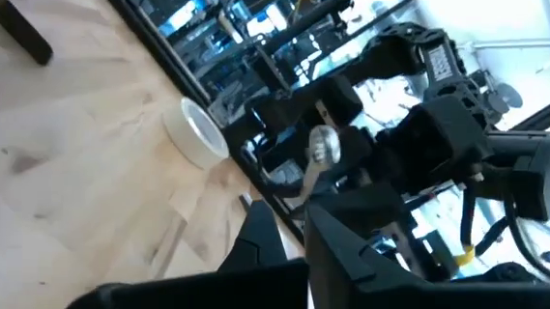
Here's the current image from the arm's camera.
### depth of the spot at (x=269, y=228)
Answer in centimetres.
8.0 centimetres.

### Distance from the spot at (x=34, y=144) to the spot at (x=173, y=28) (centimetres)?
229.1 centimetres.

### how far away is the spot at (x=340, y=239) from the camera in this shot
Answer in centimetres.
7.4 centimetres.

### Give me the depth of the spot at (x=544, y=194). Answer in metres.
0.227 metres.

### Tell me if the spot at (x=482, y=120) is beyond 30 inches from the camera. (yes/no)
No.

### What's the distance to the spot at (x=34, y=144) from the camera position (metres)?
0.242 metres.

